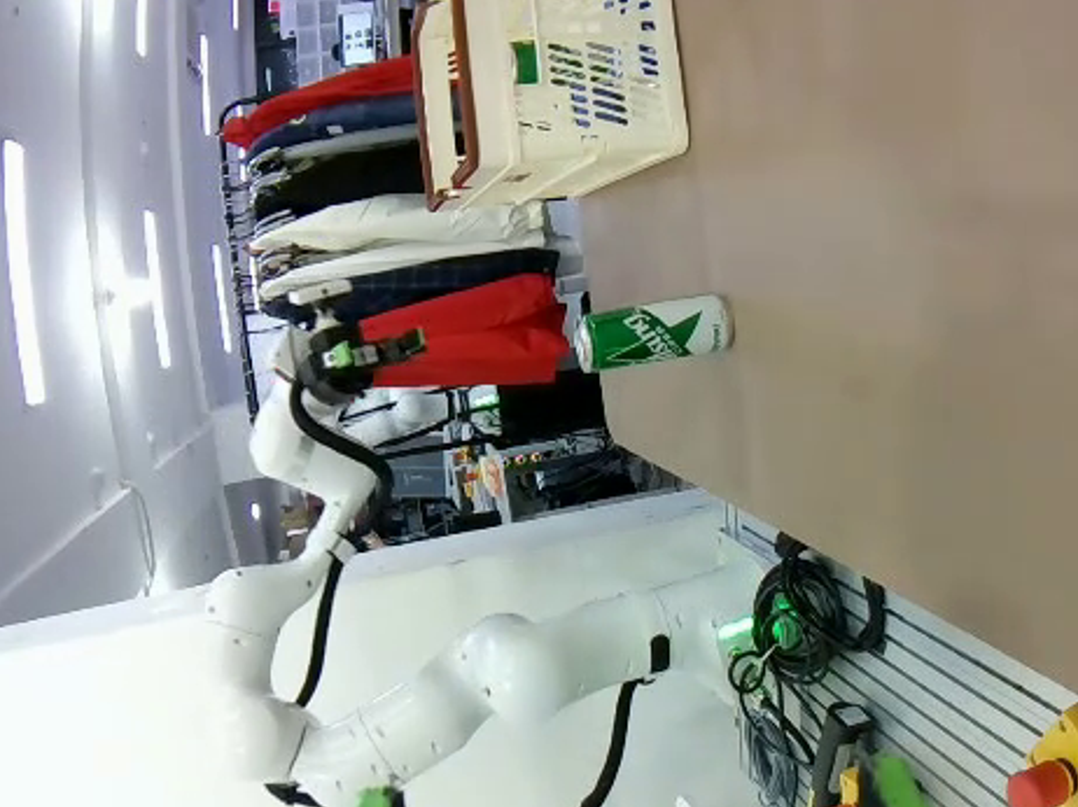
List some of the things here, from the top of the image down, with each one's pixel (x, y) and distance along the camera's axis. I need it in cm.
1. red garment: [390, 75], 179.2 cm
2. white garment: [358, 141], 183.2 cm
3. black garment: [362, 173], 187.6 cm
4. white garment: [390, 218], 180.9 cm
5. white garment: [395, 255], 186.9 cm
6. black garment: [381, 292], 198.1 cm
7. green and white can: [675, 327], 70.5 cm
8. red garment: [512, 330], 200.3 cm

